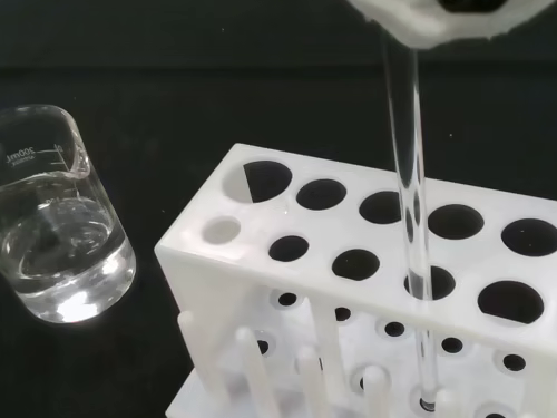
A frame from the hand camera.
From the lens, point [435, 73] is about 49.2 centimetres away.
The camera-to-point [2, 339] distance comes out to 37.5 centimetres.
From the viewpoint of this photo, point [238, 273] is 26.5 centimetres away.
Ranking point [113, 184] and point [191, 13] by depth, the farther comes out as point [191, 13].
